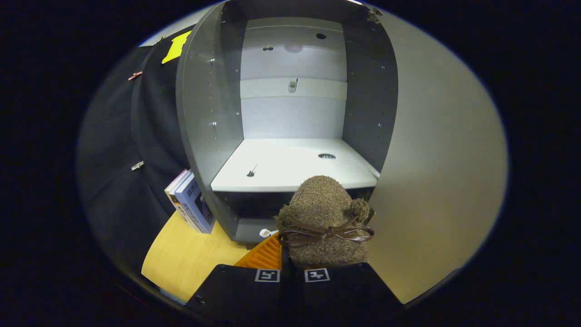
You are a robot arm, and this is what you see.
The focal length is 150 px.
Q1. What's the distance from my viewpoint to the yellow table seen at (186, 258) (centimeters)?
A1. ~32.5 cm

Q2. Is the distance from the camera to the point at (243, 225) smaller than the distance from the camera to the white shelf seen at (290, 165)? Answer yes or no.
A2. no

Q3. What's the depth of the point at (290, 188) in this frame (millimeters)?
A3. ~259 mm

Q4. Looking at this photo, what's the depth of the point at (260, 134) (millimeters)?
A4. ~475 mm

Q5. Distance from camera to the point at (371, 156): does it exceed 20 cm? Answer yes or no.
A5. yes

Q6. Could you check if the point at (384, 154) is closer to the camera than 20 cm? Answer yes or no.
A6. no

